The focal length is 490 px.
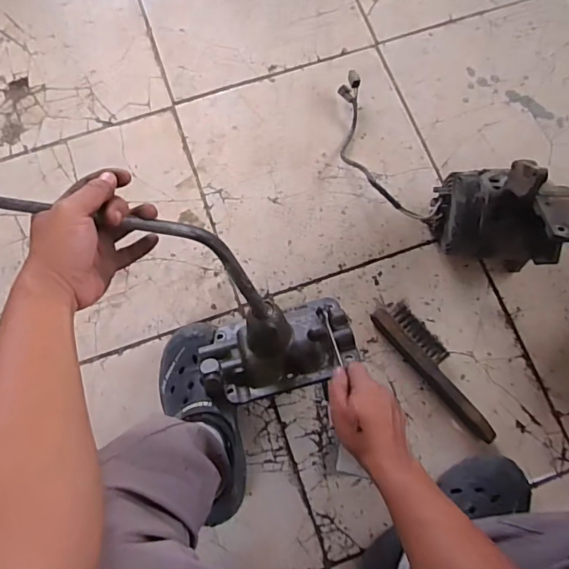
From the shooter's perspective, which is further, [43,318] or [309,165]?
[309,165]

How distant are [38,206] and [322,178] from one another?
21.31 inches

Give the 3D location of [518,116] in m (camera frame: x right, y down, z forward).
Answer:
(0.418, -0.300, 0.877)

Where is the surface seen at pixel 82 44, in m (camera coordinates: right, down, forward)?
(-0.384, -0.456, 0.931)

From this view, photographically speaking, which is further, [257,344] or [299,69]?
[299,69]

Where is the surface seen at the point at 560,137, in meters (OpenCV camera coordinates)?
(0.490, -0.262, 0.872)

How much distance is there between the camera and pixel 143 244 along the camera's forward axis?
47.9cm

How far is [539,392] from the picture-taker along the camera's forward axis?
0.758 m

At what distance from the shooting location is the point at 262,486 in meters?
0.725

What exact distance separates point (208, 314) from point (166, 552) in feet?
1.595

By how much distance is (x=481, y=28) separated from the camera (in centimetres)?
93.2

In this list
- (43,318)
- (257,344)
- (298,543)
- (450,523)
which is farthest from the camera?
(298,543)

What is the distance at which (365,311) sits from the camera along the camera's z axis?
788 millimetres

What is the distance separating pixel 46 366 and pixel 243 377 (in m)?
0.361

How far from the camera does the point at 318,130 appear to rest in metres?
0.876

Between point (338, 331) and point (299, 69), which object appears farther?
point (299, 69)

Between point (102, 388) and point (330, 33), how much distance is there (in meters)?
0.760

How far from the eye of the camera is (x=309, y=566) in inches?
27.39

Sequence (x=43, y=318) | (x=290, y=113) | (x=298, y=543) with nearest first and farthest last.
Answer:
(x=43, y=318)
(x=298, y=543)
(x=290, y=113)

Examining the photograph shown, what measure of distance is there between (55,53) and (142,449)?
0.820 metres

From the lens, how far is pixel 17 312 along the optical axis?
353 mm

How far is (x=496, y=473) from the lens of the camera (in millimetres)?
678

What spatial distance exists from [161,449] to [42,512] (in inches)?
8.42
